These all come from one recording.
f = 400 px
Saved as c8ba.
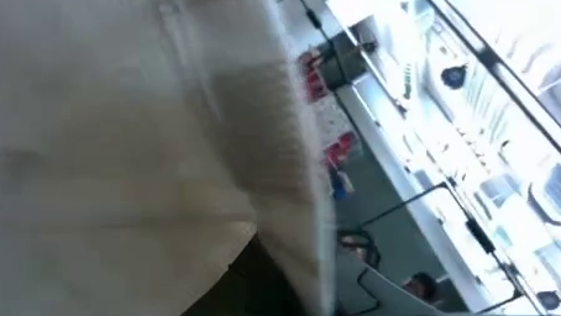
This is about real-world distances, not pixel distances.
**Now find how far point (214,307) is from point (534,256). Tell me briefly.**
Looks like 4.9 m.

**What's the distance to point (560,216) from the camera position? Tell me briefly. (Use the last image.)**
It's 3.6 m away.

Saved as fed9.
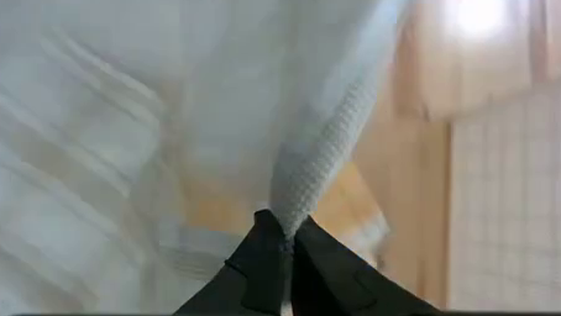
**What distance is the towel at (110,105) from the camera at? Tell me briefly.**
Somewhere near 0.3 m.

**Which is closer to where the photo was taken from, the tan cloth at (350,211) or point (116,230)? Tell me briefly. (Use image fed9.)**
Point (116,230) is nearer the lens.

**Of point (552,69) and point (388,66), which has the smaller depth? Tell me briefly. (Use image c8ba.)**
It looks like point (552,69) is nearer.

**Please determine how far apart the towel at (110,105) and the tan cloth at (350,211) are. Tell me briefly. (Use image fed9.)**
Straight line: 0.2 m.

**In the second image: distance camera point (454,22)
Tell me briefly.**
I'd estimate 0.5 m.

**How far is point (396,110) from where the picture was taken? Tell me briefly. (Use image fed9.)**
0.4 m, roughly.

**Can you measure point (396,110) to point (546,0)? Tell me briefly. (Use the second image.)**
~0.3 m

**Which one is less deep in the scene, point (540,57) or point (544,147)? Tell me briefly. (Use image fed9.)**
It's point (544,147).

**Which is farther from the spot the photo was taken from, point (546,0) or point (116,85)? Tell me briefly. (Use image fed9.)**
Point (546,0).

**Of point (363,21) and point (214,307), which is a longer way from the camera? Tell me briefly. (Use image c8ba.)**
Point (363,21) is farther.

